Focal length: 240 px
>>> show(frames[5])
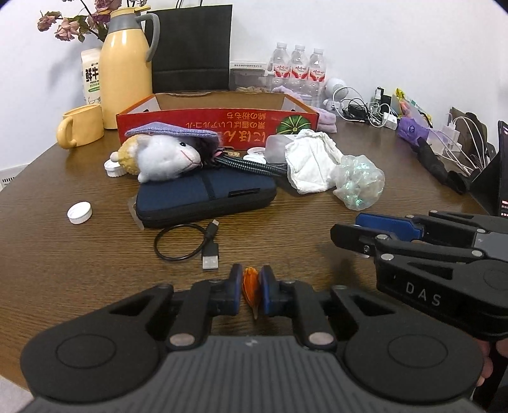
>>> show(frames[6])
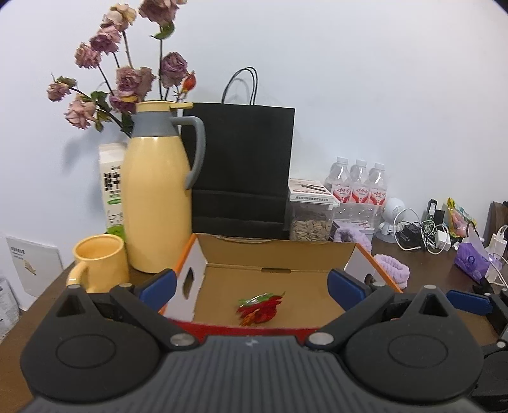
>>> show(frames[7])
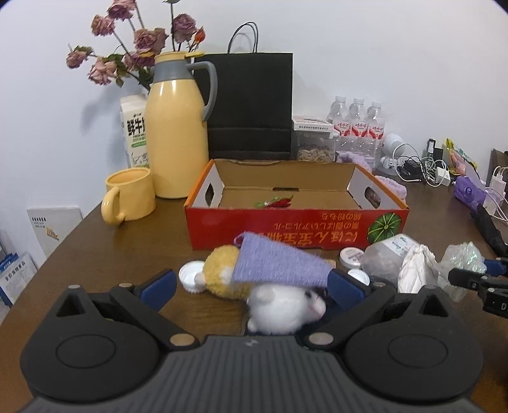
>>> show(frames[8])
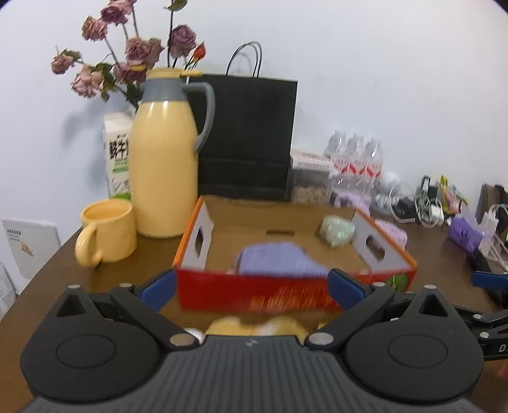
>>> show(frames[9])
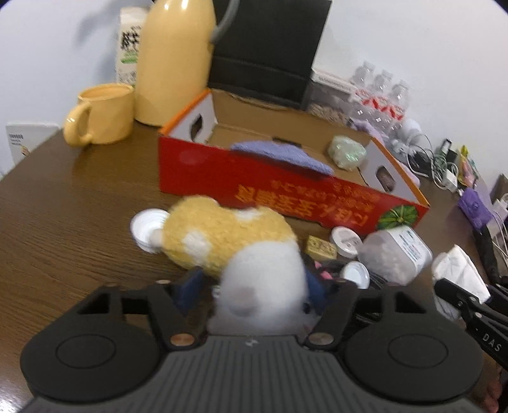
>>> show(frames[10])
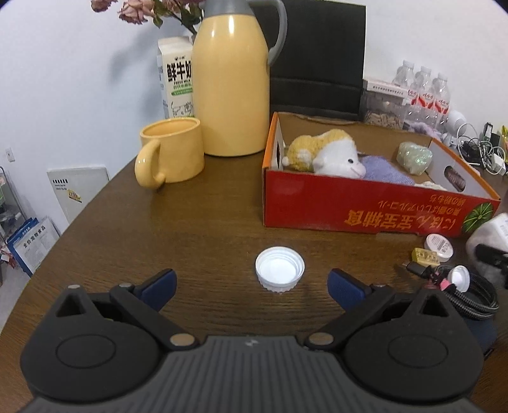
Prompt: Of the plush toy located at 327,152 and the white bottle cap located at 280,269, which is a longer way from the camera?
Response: Seen from the camera, of the plush toy located at 327,152 and the white bottle cap located at 280,269 the further one is the plush toy.

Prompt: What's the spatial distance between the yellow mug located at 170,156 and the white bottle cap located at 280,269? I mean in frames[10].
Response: The segment joining the yellow mug located at 170,156 and the white bottle cap located at 280,269 has a length of 0.22 m.

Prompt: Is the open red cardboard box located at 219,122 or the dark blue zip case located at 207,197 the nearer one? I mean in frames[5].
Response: Depth-wise, of the open red cardboard box located at 219,122 and the dark blue zip case located at 207,197, the nearer is the dark blue zip case.

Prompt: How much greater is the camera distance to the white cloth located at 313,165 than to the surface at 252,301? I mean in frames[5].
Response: The difference in camera distance, the white cloth located at 313,165 minus the surface at 252,301, is 0.13 m.

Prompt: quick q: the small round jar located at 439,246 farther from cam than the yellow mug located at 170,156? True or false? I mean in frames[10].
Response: False

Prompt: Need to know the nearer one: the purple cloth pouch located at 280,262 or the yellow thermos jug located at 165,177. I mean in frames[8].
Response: Depth-wise, of the purple cloth pouch located at 280,262 and the yellow thermos jug located at 165,177, the nearer is the purple cloth pouch.

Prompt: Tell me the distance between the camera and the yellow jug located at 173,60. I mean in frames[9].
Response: As far as I can tell, the yellow jug located at 173,60 is 0.31 m from the camera.

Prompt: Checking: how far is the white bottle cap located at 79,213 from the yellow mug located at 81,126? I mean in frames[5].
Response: Taking depth into account, the white bottle cap located at 79,213 and the yellow mug located at 81,126 are 0.31 m apart.

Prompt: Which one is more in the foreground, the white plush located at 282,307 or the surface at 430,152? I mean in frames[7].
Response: Comparing the white plush located at 282,307 and the surface at 430,152, the smaller distance from the camera belongs to the white plush located at 282,307.

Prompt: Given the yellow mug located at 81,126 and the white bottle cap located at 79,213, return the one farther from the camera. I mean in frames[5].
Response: Ranking the yellow mug located at 81,126 and the white bottle cap located at 79,213 by depth, the farther comes out as the yellow mug.

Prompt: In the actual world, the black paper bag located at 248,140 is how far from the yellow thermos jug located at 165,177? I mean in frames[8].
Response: Going straight from the black paper bag located at 248,140 to the yellow thermos jug located at 165,177 covers 0.23 m.

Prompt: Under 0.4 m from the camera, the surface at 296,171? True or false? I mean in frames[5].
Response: True

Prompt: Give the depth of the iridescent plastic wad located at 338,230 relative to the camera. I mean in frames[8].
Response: The camera sees the iridescent plastic wad located at 338,230 at a depth of 0.43 m.

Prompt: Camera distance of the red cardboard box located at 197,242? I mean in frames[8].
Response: The image puts the red cardboard box located at 197,242 at a depth of 0.35 m.

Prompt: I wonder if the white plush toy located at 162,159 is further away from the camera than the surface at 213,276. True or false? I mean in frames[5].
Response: True

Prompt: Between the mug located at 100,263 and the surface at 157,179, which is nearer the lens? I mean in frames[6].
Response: The nearer to the camera, of the surface at 157,179 and the mug located at 100,263, is the mug located at 100,263.

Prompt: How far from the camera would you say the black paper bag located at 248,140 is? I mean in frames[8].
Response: As far as I can tell, the black paper bag located at 248,140 is 0.53 m from the camera.

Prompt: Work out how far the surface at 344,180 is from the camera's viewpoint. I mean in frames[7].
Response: Looking through the camera, the surface at 344,180 is about 0.52 m away.

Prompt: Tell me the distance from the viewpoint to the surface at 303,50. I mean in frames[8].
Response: The depth of the surface at 303,50 is 0.54 m.

